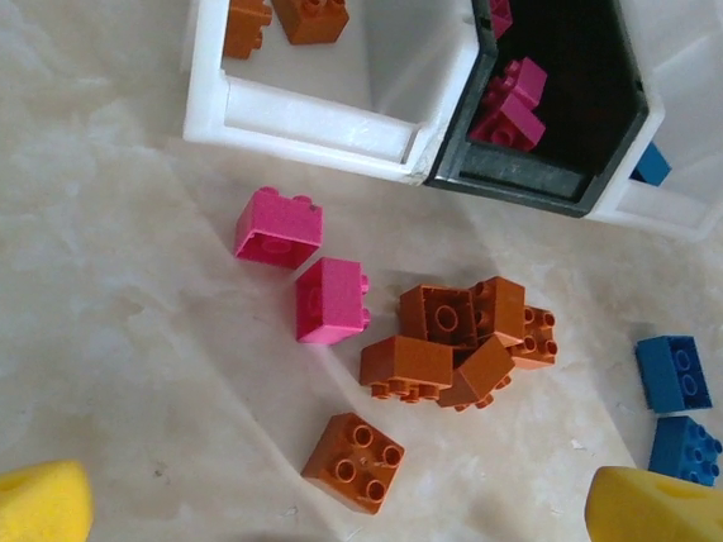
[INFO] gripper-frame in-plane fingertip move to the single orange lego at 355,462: 0.007m to the right, 0.078m down
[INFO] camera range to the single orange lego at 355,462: 0.209m
